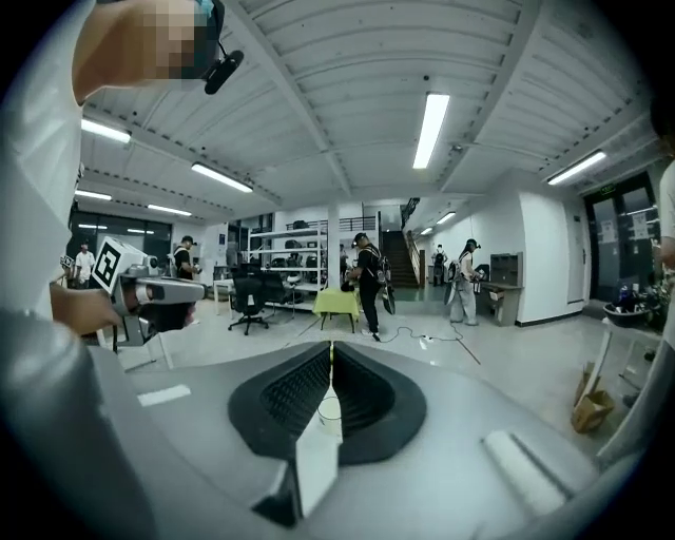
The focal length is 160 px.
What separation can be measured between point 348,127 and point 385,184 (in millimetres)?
1769

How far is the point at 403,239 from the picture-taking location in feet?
16.482

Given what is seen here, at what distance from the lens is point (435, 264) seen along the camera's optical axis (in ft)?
16.001

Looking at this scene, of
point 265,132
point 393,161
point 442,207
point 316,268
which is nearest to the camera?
point 265,132

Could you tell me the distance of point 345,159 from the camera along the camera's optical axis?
2414mm

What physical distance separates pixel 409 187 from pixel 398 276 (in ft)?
9.193

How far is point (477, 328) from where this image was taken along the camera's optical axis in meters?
2.074

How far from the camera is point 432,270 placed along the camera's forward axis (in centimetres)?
506.3

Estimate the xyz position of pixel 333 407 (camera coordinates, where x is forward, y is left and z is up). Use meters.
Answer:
(1.052, 0.019, -1.161)

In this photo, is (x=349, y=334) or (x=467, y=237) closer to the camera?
(x=349, y=334)

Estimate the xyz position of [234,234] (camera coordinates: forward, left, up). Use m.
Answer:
(5.722, 4.079, 1.265)

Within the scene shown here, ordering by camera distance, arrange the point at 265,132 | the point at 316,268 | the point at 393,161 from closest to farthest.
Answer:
1. the point at 265,132
2. the point at 393,161
3. the point at 316,268

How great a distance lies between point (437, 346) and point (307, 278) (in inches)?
125.28

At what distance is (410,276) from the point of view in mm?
4852

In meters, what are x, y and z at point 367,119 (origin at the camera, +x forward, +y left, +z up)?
(1.547, -0.390, 1.821)

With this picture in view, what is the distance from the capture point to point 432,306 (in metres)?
3.064

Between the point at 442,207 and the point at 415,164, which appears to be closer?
the point at 415,164

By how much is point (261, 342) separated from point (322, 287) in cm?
172.2

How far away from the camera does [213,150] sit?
1.771 metres

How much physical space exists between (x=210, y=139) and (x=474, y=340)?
15.677ft

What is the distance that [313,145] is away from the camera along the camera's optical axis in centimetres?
202.1

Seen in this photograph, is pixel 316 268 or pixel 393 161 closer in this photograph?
pixel 393 161

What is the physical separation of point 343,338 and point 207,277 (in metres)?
5.907
